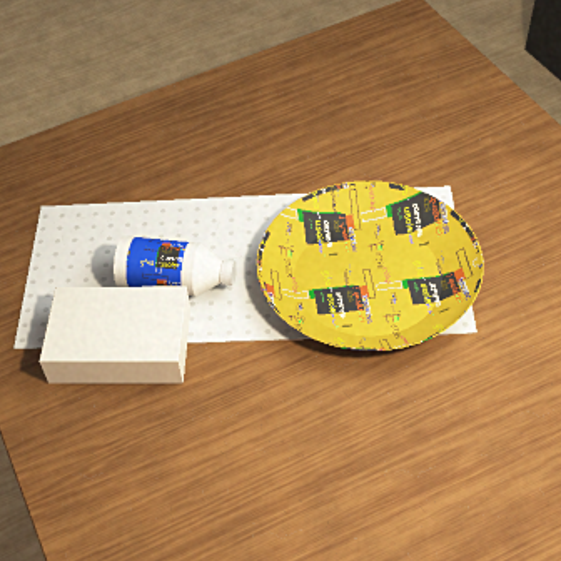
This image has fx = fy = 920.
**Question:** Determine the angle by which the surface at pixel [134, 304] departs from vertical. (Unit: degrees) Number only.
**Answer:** 90

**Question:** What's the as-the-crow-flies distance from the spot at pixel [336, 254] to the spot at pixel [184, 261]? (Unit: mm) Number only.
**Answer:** 195

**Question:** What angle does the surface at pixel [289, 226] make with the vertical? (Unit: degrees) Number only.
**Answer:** 52

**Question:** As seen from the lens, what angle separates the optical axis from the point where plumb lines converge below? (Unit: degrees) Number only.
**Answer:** 40

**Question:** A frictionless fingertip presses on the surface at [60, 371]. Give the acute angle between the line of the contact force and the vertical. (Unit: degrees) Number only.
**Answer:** 90

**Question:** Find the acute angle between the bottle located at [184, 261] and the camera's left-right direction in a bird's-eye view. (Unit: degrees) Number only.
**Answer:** 9

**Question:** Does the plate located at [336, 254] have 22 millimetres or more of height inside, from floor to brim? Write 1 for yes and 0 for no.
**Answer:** 1

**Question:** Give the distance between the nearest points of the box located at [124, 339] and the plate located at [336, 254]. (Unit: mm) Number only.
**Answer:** 85

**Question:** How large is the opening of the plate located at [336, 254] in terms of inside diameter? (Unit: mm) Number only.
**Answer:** 260

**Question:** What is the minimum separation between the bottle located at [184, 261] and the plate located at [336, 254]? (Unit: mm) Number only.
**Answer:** 24

